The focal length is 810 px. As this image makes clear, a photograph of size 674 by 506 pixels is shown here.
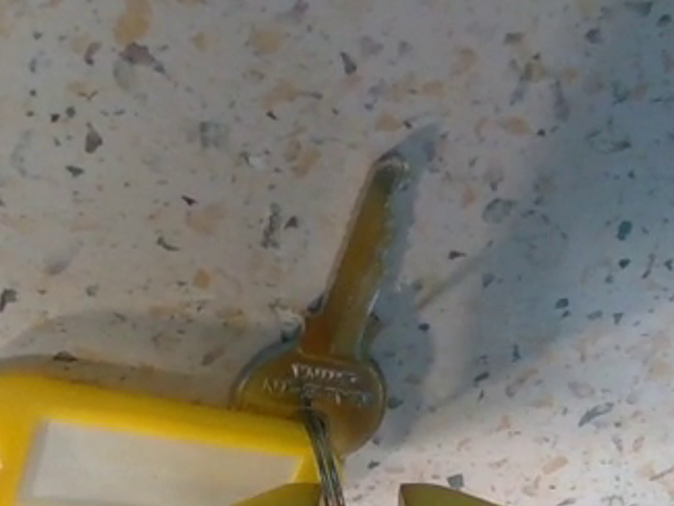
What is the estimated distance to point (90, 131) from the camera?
0.252 ft

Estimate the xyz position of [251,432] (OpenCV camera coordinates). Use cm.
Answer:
(-1.0, 2.1, 9.4)

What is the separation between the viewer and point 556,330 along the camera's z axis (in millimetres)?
102

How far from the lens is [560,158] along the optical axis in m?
0.091

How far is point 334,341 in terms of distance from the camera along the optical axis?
93mm

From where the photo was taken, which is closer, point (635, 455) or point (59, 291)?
point (59, 291)

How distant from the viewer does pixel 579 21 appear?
84mm

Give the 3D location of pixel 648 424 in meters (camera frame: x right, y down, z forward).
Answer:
(0.044, 0.024, 0.114)

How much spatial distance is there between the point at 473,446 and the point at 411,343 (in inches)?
0.79

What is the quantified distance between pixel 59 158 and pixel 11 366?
0.024 metres

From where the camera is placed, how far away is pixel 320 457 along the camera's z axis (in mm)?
98

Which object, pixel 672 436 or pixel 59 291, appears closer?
pixel 59 291

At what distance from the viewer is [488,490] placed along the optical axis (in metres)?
0.112

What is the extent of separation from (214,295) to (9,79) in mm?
30

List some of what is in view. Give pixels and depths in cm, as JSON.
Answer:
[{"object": "yellow tag", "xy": [102, 461], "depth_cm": 9.4}, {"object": "brass key", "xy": [345, 301], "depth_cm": 9.1}]

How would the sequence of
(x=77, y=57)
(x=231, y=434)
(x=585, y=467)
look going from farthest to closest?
(x=585, y=467)
(x=231, y=434)
(x=77, y=57)

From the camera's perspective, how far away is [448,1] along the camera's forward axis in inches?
3.14
